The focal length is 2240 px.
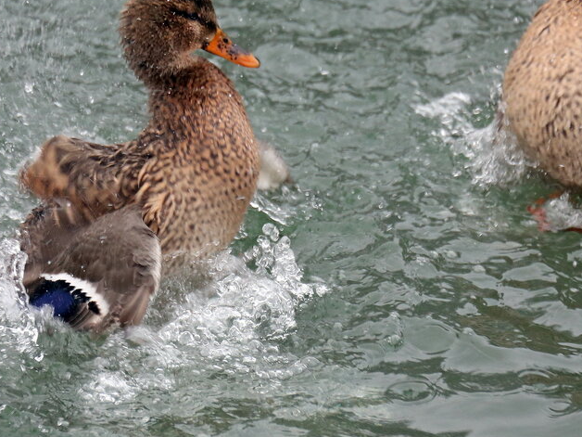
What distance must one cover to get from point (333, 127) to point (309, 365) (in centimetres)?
353

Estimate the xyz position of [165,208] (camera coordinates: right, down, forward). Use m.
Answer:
(-0.56, -0.05, 9.97)

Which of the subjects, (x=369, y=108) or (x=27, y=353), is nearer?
(x=27, y=353)

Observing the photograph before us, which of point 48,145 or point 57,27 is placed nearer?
point 48,145

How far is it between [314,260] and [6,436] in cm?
262

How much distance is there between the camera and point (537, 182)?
11.8 m

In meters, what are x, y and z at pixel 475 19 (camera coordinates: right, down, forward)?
(1.21, -1.30, 14.57)

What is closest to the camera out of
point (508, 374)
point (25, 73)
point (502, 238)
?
point (508, 374)

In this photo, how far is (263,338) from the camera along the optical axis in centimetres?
968

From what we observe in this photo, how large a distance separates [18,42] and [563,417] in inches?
239

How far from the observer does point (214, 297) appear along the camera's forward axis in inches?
408

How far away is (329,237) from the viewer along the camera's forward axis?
1097 cm

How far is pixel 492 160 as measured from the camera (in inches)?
470

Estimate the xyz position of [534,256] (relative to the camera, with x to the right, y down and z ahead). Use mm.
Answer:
(1167, 183, 10725)

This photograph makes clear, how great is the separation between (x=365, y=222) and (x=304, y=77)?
2.47 metres

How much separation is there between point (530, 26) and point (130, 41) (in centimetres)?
258

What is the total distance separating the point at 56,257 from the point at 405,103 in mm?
3807

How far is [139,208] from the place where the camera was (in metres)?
9.91

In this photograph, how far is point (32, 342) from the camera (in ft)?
31.3

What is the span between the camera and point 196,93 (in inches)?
412

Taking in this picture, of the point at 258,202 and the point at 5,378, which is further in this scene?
the point at 258,202

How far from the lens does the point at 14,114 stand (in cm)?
1260

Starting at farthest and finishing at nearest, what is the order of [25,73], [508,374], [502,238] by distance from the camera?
[25,73], [502,238], [508,374]
